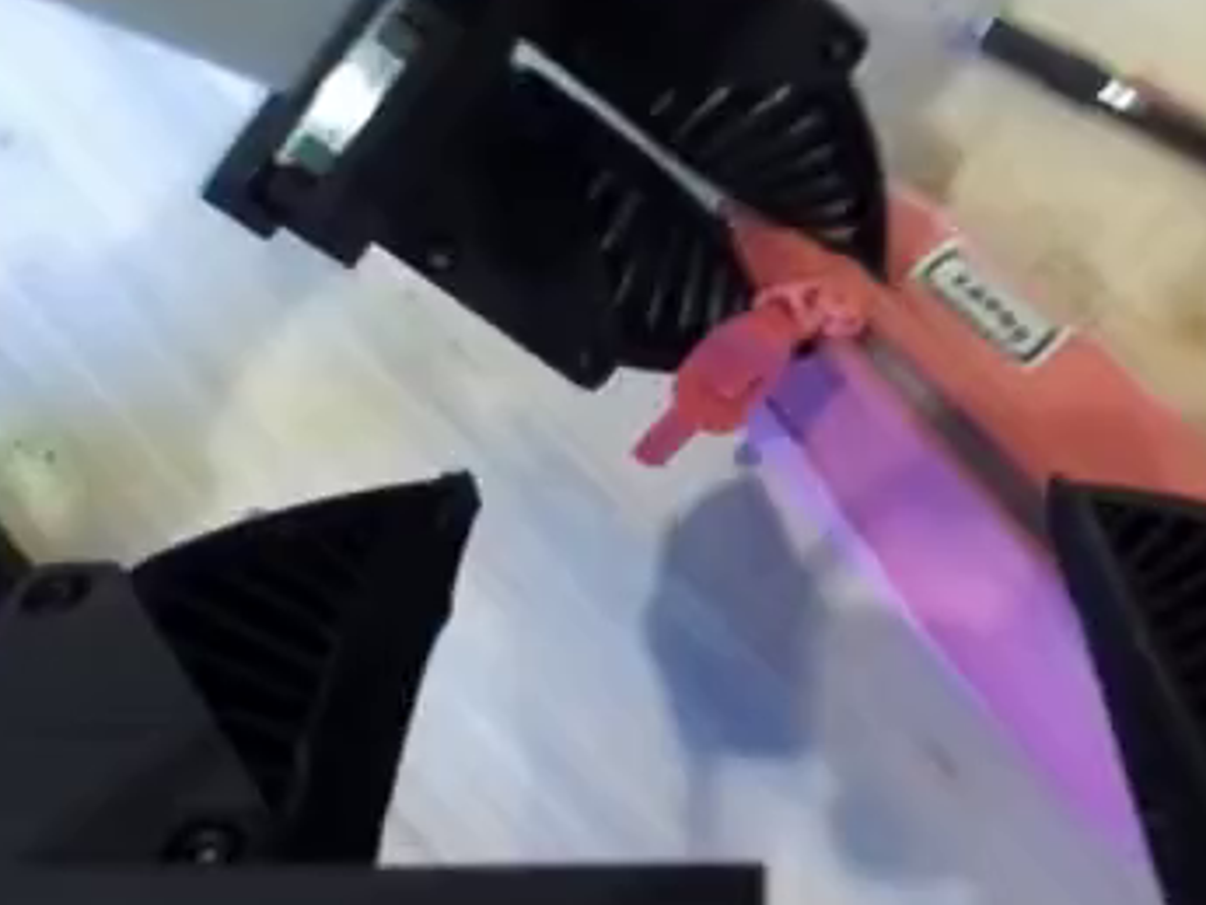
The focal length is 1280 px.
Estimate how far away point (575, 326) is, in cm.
24.6
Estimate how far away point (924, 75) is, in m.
0.34
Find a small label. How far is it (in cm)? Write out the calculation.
Position in the image: (1008, 323)
Opposite edges: (926, 255), (1051, 355)
Apparent size = sqrt((1051 - 926)^2 + (355 - 255)^2) = 160 px
Actual size ≈ 3.7 cm
Distance = focal length * actual size / apparent size = 1280 * 3.7 / 160 = 29.6 cm
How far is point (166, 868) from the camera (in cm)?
10.9
